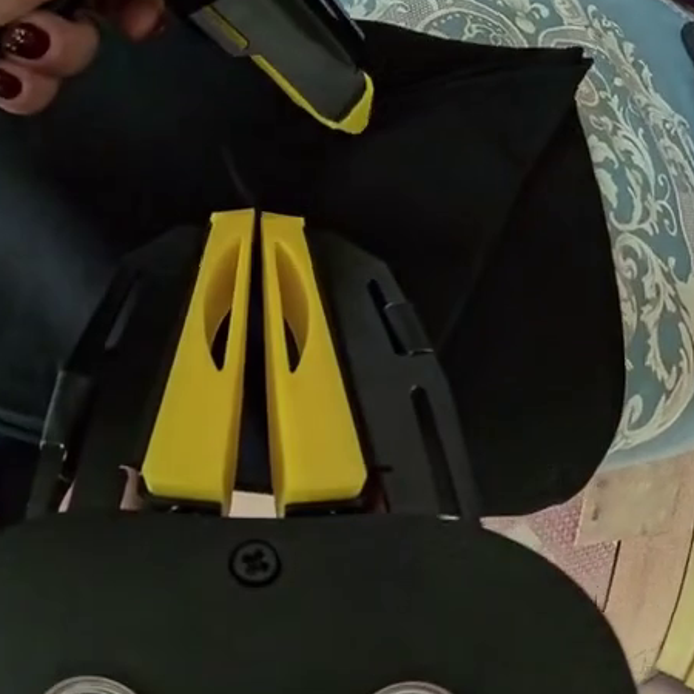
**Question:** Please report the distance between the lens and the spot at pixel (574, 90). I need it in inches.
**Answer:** ~9.1 in

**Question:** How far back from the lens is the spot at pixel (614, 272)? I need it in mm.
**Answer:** ~223 mm

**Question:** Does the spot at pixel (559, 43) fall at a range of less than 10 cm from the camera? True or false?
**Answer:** false

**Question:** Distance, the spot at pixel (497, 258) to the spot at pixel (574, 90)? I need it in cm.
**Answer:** ~14.4 cm

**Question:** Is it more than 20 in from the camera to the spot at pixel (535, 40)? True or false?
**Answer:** false

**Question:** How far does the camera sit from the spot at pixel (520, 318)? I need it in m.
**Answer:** ~0.204 m

